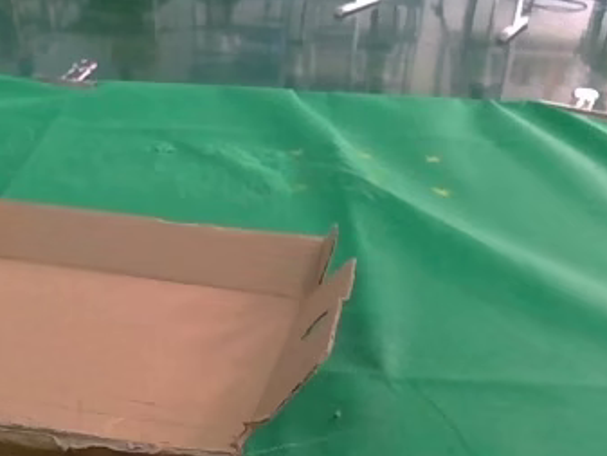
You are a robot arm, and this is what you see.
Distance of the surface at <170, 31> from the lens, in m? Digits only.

3.368

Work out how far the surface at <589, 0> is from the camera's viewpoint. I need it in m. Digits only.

4.022

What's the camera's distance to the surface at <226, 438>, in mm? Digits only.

269

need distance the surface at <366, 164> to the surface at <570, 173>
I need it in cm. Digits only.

16.1

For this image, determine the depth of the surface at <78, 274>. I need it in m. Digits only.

0.418

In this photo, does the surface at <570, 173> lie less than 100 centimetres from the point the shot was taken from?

yes

